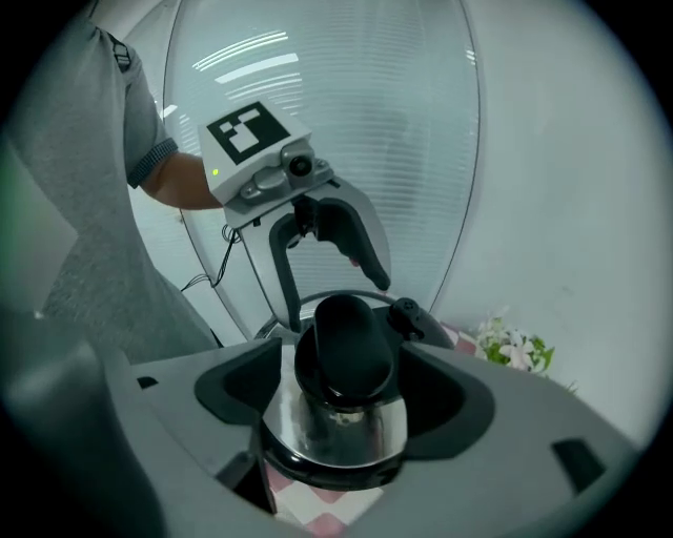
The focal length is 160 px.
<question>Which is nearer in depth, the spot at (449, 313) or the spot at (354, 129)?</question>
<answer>Comparing the spot at (449, 313) with the spot at (354, 129), the nearer to the camera is the spot at (354, 129).</answer>
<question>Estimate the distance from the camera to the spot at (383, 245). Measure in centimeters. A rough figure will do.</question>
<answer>The estimated depth of the spot at (383, 245) from the camera is 13cm.</answer>
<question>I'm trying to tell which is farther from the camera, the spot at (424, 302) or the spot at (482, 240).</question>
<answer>Of the spot at (424, 302) and the spot at (482, 240), the one sitting further away is the spot at (424, 302).</answer>
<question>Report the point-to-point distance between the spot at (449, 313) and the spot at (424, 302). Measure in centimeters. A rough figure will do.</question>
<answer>The direct distance between the spot at (449, 313) and the spot at (424, 302) works out to 18cm.</answer>
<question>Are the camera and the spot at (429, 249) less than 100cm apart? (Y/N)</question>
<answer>Y</answer>
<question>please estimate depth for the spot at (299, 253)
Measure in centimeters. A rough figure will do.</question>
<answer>The camera is separated from the spot at (299, 253) by 54cm.</answer>
